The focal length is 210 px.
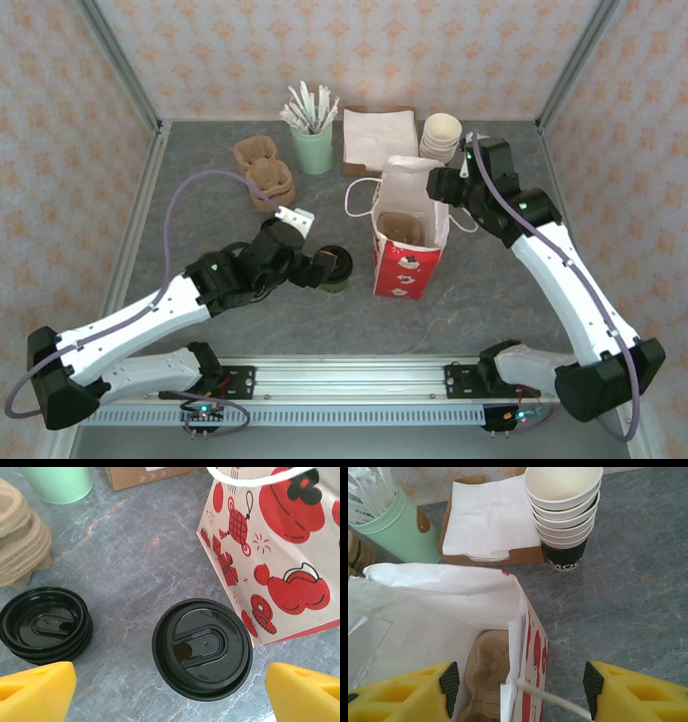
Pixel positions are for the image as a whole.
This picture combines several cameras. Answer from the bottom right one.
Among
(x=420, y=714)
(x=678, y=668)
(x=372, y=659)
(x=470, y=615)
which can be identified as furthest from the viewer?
(x=678, y=668)

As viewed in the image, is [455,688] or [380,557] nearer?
[455,688]

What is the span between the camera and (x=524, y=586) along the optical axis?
405 millimetres

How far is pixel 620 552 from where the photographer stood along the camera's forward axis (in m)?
0.39

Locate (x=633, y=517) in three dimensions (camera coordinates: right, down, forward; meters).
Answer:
(0.225, -0.149, 0.409)

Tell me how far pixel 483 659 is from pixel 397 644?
0.15 metres

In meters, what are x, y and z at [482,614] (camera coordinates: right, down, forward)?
(-0.045, 0.025, 0.244)

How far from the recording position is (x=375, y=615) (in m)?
0.17

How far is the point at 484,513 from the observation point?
0.44m

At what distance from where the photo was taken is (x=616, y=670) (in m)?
0.08

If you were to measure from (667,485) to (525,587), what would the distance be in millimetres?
359

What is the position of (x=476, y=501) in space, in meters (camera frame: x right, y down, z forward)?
(-0.096, -0.202, 0.457)

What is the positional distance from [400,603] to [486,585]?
0.332 ft

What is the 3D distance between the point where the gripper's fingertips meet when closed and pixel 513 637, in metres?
0.05

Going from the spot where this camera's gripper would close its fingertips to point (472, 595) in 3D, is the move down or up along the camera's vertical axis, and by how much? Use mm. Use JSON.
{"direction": "up", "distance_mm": 33}

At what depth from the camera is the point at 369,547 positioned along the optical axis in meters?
0.46

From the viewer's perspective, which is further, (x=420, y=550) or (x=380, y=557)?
(x=380, y=557)

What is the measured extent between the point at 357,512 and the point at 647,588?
19.88 inches

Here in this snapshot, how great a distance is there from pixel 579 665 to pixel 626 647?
8.0cm

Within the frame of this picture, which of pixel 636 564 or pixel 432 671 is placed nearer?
pixel 432 671

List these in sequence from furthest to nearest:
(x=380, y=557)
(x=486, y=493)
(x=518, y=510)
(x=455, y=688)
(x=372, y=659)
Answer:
(x=380, y=557), (x=486, y=493), (x=518, y=510), (x=372, y=659), (x=455, y=688)

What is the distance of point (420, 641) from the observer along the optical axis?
8.79 inches

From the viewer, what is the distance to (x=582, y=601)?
14.53 inches

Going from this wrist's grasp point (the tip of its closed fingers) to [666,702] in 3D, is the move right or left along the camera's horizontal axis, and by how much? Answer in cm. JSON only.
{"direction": "right", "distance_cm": 4.2}

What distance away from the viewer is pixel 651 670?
308 mm

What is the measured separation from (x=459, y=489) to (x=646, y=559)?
420 millimetres

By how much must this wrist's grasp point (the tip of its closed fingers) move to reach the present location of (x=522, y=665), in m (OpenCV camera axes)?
(0.001, 0.015, 0.051)
